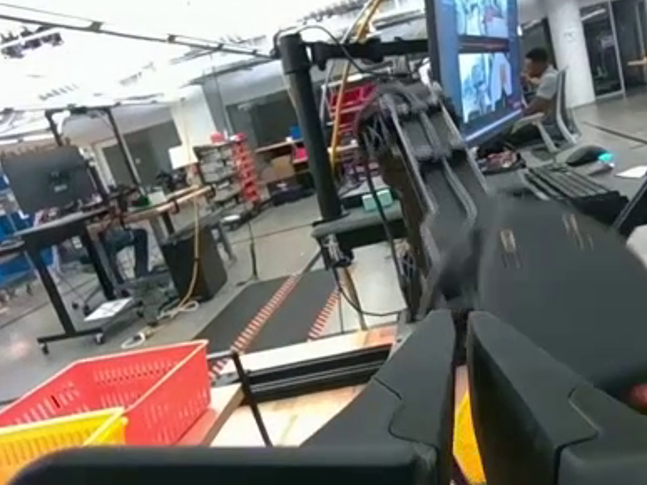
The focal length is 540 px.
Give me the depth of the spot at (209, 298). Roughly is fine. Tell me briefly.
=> Along the camera's viewing axis, the spot at (209, 298) is 161 inches out.
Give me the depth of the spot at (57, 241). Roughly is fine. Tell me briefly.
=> Along the camera's viewing axis, the spot at (57, 241) is 152 inches out.
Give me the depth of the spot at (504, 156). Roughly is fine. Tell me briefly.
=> Along the camera's viewing axis, the spot at (504, 156) is 51 inches out.
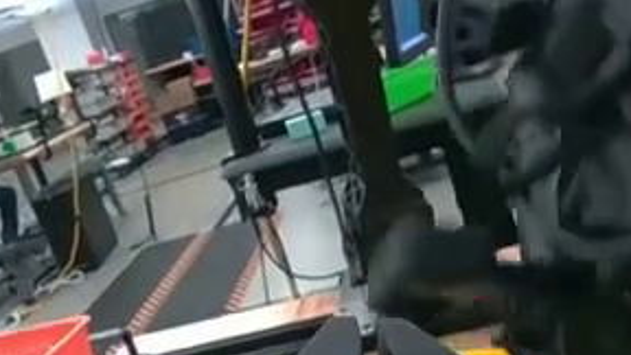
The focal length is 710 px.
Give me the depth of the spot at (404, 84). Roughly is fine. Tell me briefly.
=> Along the camera's viewing axis, the spot at (404, 84) is 43 inches out.
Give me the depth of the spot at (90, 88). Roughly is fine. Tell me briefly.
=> Along the camera's viewing axis, the spot at (90, 88) is 196 inches out.
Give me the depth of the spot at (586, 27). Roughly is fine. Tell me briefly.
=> Along the camera's viewing axis, the spot at (586, 27) is 11 inches out.
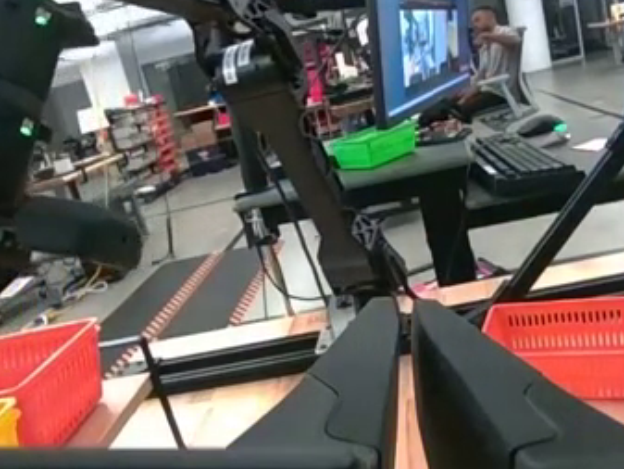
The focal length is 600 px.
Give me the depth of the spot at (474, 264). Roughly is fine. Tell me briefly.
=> Along the camera's viewing axis, the spot at (474, 264) is 45 inches out.
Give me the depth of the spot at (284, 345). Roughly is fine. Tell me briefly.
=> Along the camera's viewing axis, the spot at (284, 345) is 31 inches out.
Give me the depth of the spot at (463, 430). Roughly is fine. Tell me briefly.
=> Along the camera's viewing axis, the spot at (463, 430) is 3 inches out.
